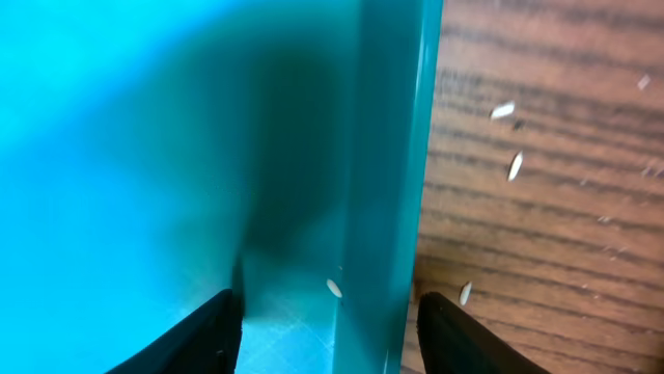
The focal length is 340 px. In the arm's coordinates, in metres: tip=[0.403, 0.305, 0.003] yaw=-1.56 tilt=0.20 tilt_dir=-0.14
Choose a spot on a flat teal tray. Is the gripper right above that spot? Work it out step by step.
Flat teal tray: at (126, 156)
Where the gripper would land: (328, 300)
Error right in the picture ~ -0.058 m
Error up in the picture ~ 0.043 m
Picture right, in the arm's axes = (cos(yaw), sin(yaw)) = (cos(-1.56), sin(-1.56)) = (0.011, -1.000)
Picture up, in the arm's axes = (-sin(yaw), cos(yaw)) = (1.000, 0.011)
Move = error right * picture right + error up * picture up = -0.058 * (0.011, -1.000) + 0.043 * (1.000, 0.011) = (0.042, 0.058) m
New position = tip + move = (0.403, 0.305) + (0.042, 0.058) = (0.445, 0.363) m
Length of the move = sqrt(0.042**2 + 0.058**2) = 0.072 m
Lined up (within 0.02 m)? 0.072 >= 0.02, so no
